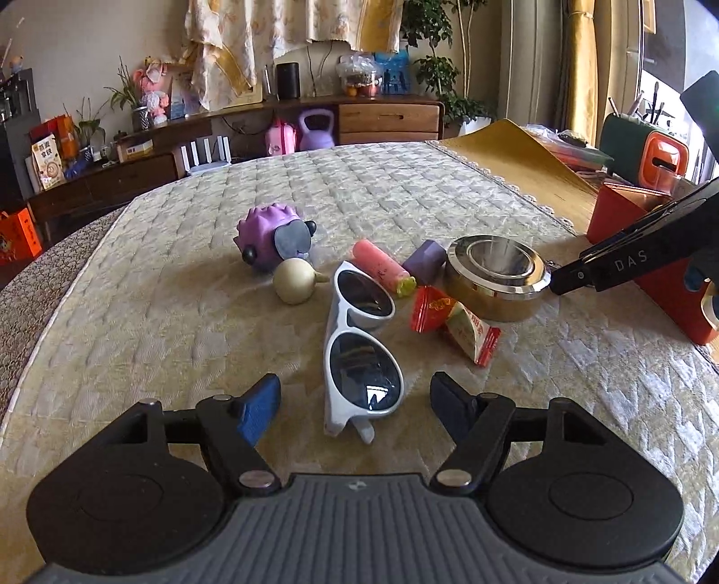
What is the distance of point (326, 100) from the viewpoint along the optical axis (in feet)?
4.686

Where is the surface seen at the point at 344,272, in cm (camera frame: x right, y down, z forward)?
(-0.7, -1.7, 21.3)

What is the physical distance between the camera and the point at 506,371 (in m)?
0.171

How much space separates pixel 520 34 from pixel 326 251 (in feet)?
5.934

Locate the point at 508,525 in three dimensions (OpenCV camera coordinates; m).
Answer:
(0.026, 0.038, 0.043)

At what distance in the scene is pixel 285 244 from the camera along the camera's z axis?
22.6 centimetres

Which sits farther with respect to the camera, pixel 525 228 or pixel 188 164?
pixel 188 164

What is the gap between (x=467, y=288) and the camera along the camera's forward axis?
0.204m

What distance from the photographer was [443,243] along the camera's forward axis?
0.282 m

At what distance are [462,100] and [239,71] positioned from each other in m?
1.160

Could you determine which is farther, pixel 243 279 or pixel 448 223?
pixel 448 223

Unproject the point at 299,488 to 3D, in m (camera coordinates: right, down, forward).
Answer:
(-0.011, 0.036, 0.056)

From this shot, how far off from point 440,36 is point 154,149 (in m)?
1.604

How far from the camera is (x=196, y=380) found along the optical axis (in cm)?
16.9

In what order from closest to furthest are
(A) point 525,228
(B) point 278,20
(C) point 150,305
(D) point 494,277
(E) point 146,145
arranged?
1. (D) point 494,277
2. (C) point 150,305
3. (A) point 525,228
4. (B) point 278,20
5. (E) point 146,145

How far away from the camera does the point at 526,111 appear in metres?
1.409

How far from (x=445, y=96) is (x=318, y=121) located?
66.7 cm

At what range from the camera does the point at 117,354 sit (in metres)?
0.182

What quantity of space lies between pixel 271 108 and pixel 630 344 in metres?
1.679

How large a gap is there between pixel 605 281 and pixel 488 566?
0.571ft

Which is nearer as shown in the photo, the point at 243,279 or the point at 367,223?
the point at 243,279

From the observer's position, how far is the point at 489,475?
0.062 metres

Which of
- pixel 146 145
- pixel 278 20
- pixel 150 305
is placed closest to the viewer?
pixel 150 305
